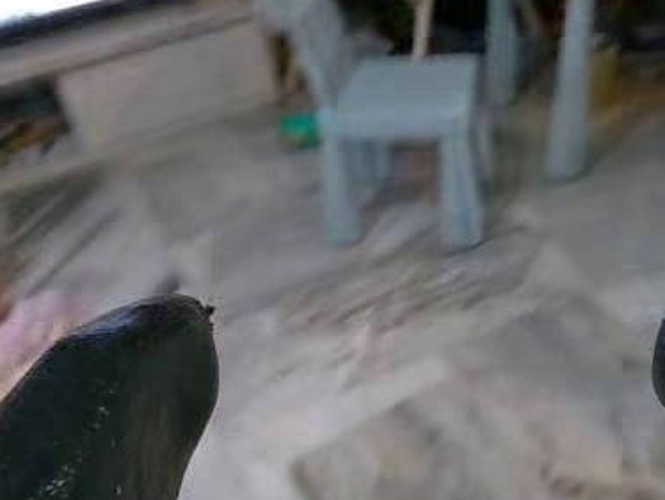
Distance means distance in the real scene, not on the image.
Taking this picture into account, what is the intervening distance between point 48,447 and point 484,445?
1.046m

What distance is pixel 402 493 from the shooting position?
100.1 cm

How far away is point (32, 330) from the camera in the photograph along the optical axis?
1.348 metres

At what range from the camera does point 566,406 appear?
107.8 centimetres

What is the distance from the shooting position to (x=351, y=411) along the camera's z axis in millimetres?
1144

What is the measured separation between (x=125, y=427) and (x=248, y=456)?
1.077 meters

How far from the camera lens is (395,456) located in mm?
1059

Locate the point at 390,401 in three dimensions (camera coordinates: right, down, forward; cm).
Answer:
(9.3, 24.1, 114.9)

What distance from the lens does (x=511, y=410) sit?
3.583ft

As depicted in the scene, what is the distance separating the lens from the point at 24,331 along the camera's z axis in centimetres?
133.5

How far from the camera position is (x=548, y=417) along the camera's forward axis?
1.067 metres

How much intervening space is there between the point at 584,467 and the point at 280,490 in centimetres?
43.5

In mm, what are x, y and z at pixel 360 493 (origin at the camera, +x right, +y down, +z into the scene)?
(39, 344, 1013)

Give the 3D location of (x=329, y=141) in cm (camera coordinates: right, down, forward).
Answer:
(-0.3, -20.5, 140.7)

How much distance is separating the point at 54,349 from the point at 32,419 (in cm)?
1.4

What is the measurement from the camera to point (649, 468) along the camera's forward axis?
96.4 centimetres
